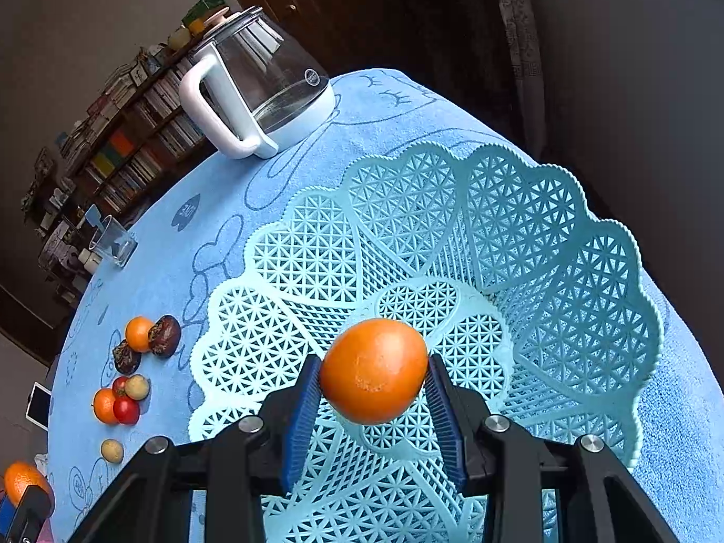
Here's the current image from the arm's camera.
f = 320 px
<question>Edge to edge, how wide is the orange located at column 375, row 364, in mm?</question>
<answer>34 mm.</answer>
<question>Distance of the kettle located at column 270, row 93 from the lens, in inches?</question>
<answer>12.8 in.</answer>
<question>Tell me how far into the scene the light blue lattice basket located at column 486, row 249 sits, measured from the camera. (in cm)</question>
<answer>16.6 cm.</answer>
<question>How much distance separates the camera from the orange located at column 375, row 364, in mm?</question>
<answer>103 mm.</answer>
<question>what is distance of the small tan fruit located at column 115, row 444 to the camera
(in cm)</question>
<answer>21.0 cm.</answer>
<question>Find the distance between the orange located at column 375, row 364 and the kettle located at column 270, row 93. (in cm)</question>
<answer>35.6 cm.</answer>
